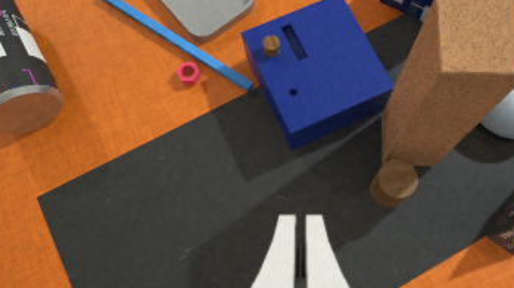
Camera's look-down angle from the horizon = 71°
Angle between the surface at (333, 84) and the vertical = 90°
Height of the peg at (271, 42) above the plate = 0.5 inches
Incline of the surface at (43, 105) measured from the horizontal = 90°
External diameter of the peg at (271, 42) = 0.6 inches
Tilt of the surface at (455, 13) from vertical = 90°
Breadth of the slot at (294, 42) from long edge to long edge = 0.4 inches
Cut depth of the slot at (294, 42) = 0.3 inches
